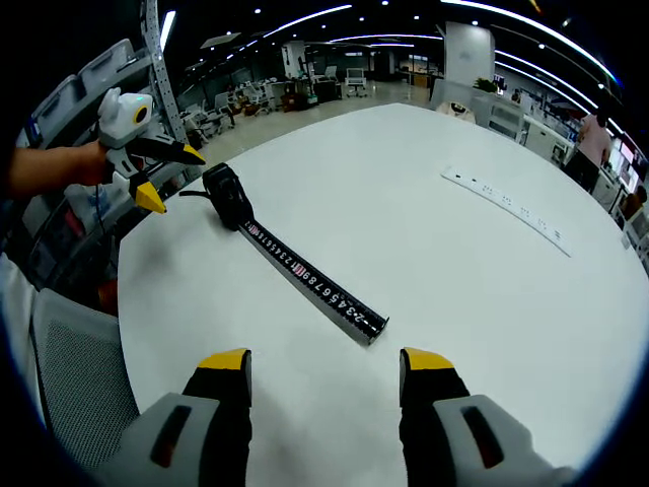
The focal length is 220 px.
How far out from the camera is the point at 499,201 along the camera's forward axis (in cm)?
28.7

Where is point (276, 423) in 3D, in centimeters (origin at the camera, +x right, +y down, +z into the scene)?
(-4.4, 14.4, 13.2)

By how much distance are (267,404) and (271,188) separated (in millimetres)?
323

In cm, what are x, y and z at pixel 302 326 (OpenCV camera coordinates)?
(-2.4, 7.1, 19.2)

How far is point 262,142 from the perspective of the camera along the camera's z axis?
263.1 centimetres

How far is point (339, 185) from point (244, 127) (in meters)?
4.18

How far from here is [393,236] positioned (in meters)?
0.25

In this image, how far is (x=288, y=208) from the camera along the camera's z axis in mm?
311

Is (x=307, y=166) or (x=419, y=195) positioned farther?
(x=307, y=166)

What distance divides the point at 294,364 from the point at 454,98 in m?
1.66

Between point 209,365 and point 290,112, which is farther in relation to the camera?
point 290,112

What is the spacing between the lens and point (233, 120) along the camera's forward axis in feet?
11.61

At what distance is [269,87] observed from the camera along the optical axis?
3615 mm

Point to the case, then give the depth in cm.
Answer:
(226, 193), 25.8 cm

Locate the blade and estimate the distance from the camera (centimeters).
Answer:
[314,283], 20.7 centimeters

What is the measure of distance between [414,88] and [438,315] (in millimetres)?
6762

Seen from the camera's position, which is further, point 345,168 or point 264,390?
point 345,168

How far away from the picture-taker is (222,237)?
28.6 centimetres

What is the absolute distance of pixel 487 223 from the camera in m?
0.26
